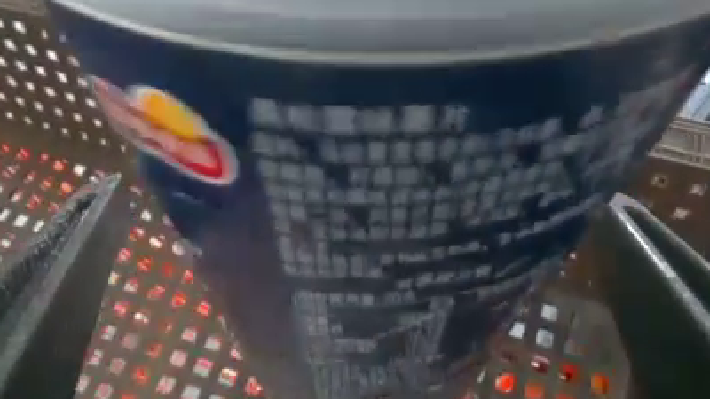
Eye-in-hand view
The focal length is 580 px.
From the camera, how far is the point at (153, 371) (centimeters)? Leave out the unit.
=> 23.4
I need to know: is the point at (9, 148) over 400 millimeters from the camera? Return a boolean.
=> false
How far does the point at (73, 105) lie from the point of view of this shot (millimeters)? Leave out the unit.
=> 264
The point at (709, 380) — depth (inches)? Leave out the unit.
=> 3.5
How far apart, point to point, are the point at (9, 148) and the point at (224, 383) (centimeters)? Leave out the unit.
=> 17.2
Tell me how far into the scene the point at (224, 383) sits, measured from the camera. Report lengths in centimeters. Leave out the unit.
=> 23.2
